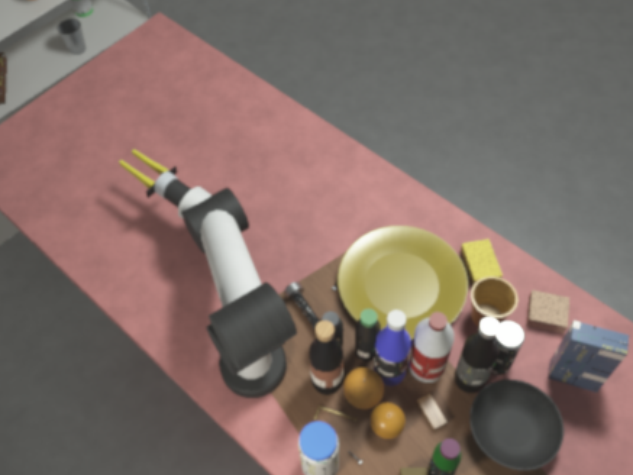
Taking the can seen at 507,346 as the reference, how far behind it is the point at 529,103 in depth (m)? A rough figure will do. Just the number.
=> 1.5
Taking the bottle seen at 477,358 as the reference, how far behind it is the point at 512,259 in depth (m)? A rough figure will do. Just the number.
=> 0.3
distance from camera to the point at 207,199 (m)? A rough figure will do. Just the number.
=> 1.5
How far does the can seen at 507,346 sit from the point at 242,326 (m)? A rough figure will do. Just the number.
=> 0.5
Need the farther of the point at 354,245 and the point at 226,303 from the camera.
=> point at 354,245
Can you measure the bottle seen at 477,358 to the point at 512,259 (m)? A rough figure will do. Just the number.
=> 0.3
